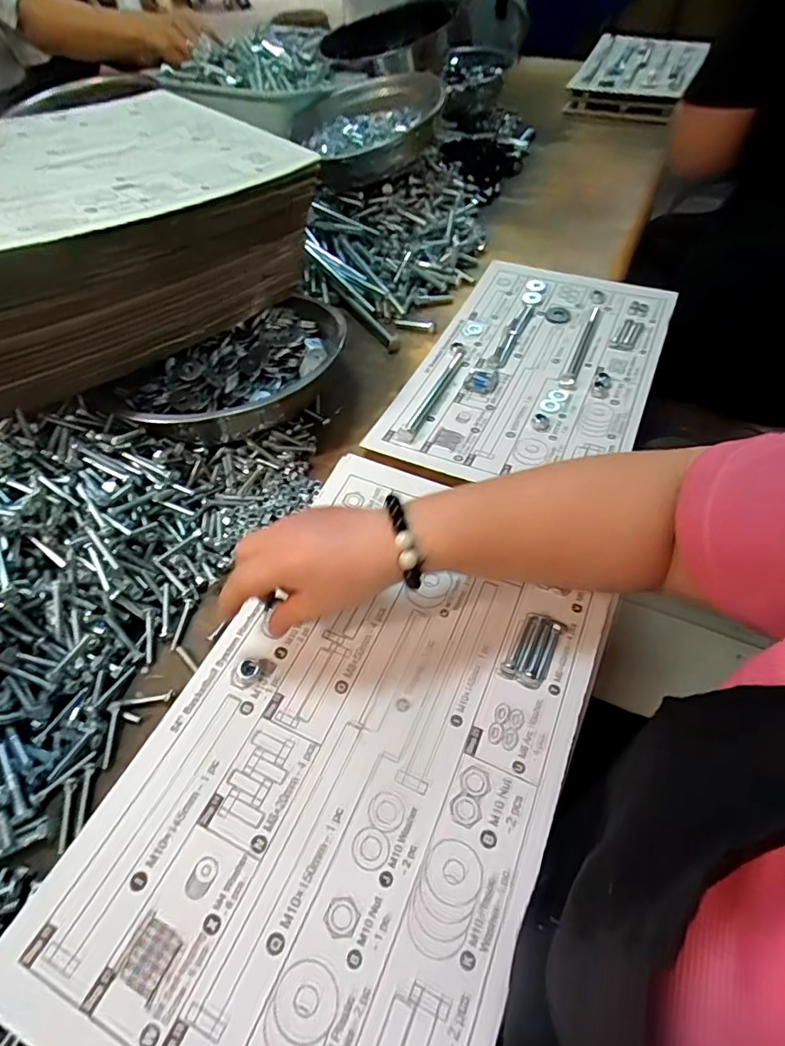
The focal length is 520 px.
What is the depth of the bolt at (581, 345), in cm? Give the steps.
Endpoints: (600, 307), (563, 388)
Physical size ≈ 10.1 cm
Size in pixels = √((600 − 563)² + (388 − 307)²) = 89 px
Depth = focal length × physical size / size in pixels = 520 × 10.1 / 89 = 59.0 cm
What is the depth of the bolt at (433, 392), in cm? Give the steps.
Endpoints: (463, 347), (402, 441)
Physical size ≈ 11.9 cm
Size in pixels = √((463 − 402)² + (441 − 347)²) = 112 px
Depth = focal length × physical size / size in pixels = 520 × 11.9 / 112 = 55.2 cm
